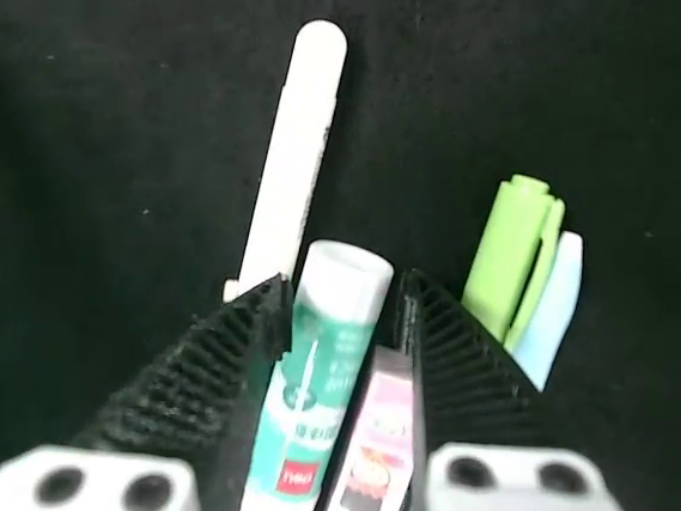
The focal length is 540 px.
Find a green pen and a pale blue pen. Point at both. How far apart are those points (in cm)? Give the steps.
Green pen: at (524, 218), depth: about 12.1 cm
Pale blue pen: at (535, 352), depth: about 13.1 cm
Offset across the image: about 3.3 cm
Depth offset = 13.1 - 12.1 = 1.0 cm
Distance = sqrt(offset across the image^2 + depth offset^2) = sqrt(3.3^2 + 1.0^2) = 3.4 cm
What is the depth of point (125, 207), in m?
0.138
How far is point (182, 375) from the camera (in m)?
0.098
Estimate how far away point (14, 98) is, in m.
0.134
